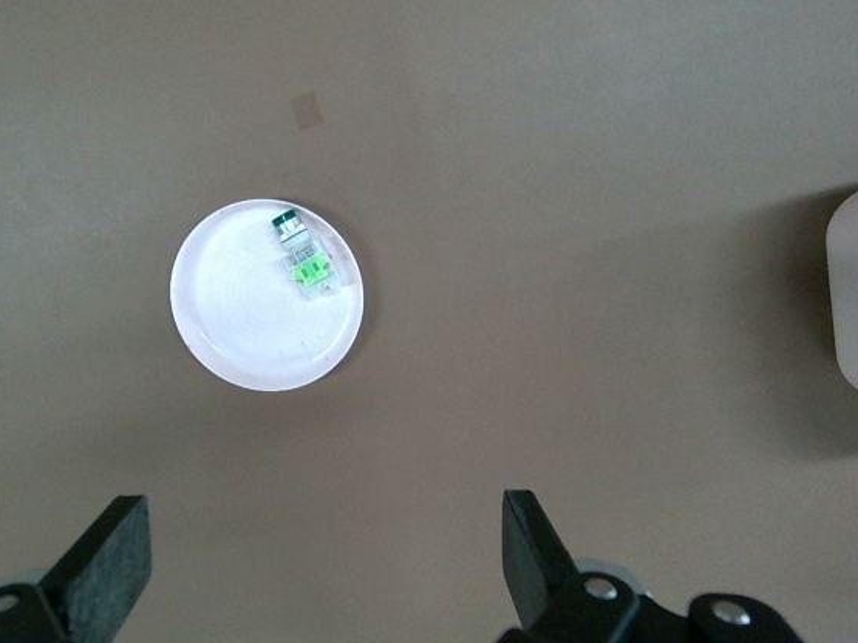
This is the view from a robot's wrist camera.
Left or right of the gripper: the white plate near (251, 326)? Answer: left
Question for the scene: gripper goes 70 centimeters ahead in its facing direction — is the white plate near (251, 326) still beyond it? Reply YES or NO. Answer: NO
